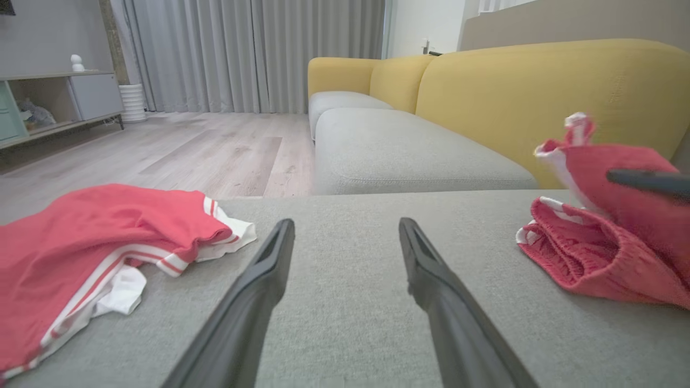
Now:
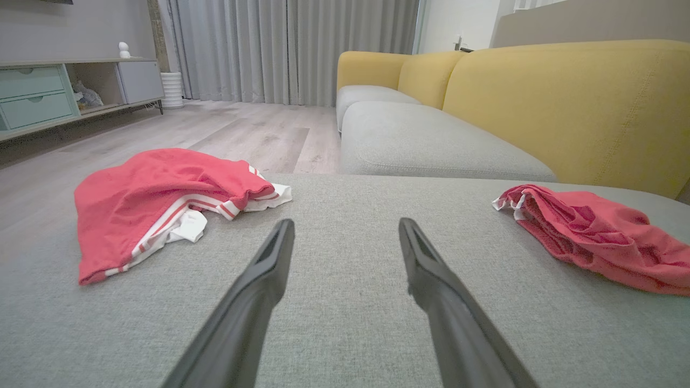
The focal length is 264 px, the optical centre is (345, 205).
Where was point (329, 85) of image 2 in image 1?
[300, 92]
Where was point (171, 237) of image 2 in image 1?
[98, 309]
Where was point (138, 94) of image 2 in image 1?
[94, 109]
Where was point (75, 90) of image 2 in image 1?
[23, 109]
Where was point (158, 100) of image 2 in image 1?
[118, 114]
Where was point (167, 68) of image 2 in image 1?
[126, 80]
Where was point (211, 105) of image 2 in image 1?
[176, 117]
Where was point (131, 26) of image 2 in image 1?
[84, 38]
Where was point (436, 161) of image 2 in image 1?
[416, 172]
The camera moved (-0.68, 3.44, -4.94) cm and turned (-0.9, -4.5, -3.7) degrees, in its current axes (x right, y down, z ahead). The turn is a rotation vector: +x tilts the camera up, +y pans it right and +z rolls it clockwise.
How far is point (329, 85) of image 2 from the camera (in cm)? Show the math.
Match in image 1: (300, 92)
Lens distortion: small
Corrected for the turn = (300, 92) rotated by (0.9, 4.5, 3.7) degrees = (328, 86)
Shift in x = 328 − 329 = -1 px, too small to triangulate
Depth ≈ 351.4 cm
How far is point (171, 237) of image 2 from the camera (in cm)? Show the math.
Match in image 1: (98, 309)
Lens distortion: too large to triangulate
Depth ≈ 26.2 cm
